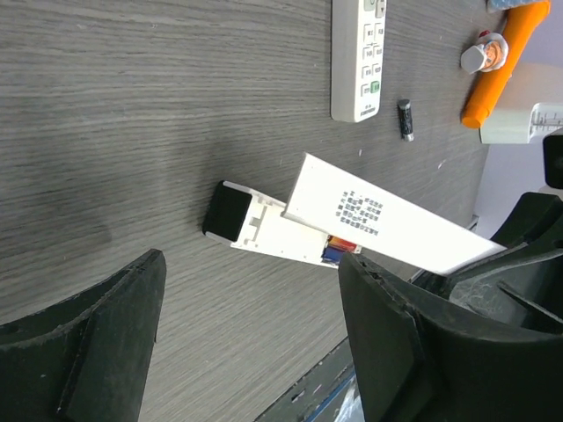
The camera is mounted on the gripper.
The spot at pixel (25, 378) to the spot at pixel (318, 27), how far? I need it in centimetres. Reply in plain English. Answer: Straight-line distance, the spot at pixel (25, 378) to the spot at pixel (318, 27): 22.4cm.
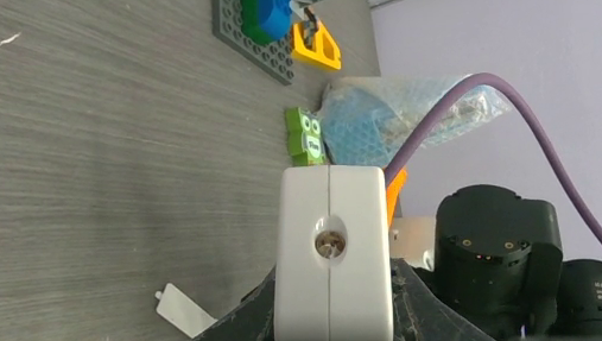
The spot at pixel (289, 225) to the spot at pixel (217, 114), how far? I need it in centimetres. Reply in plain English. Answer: Straight-line distance, the spot at pixel (289, 225) to the spot at pixel (217, 114): 39.6cm.
